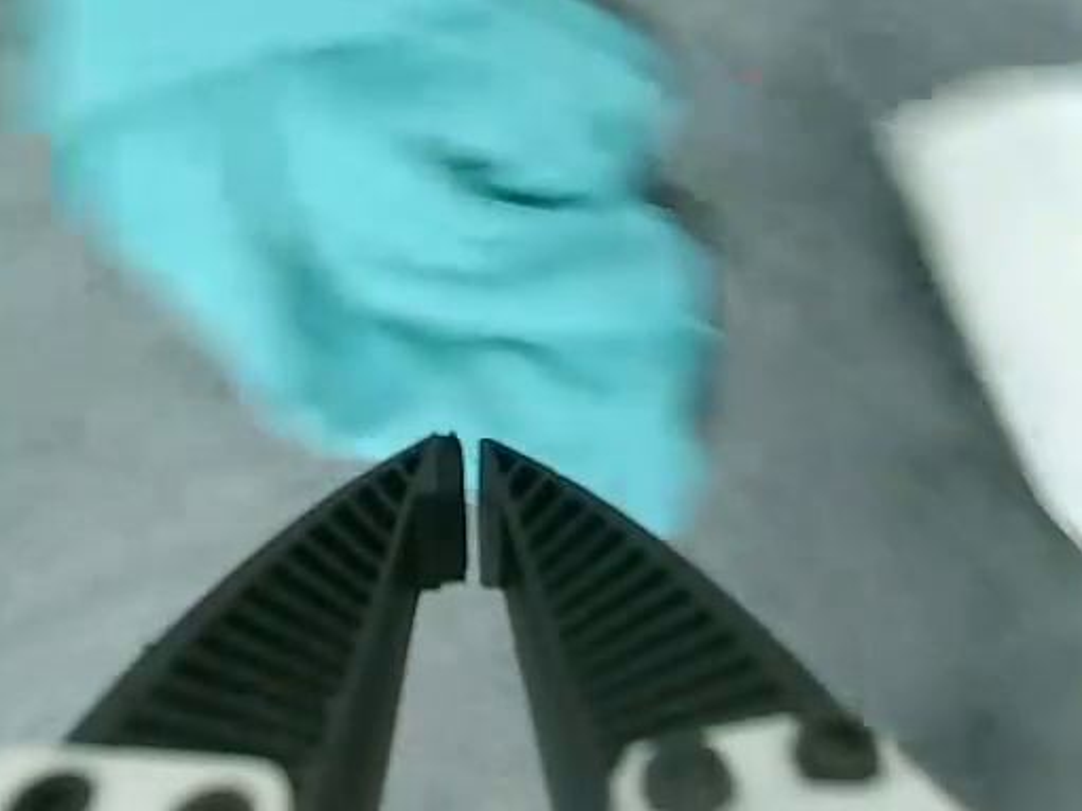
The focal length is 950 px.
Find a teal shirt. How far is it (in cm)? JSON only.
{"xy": [380, 155], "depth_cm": 24.0}
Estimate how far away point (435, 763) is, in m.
0.285
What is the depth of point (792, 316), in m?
0.281
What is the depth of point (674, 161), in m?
0.286
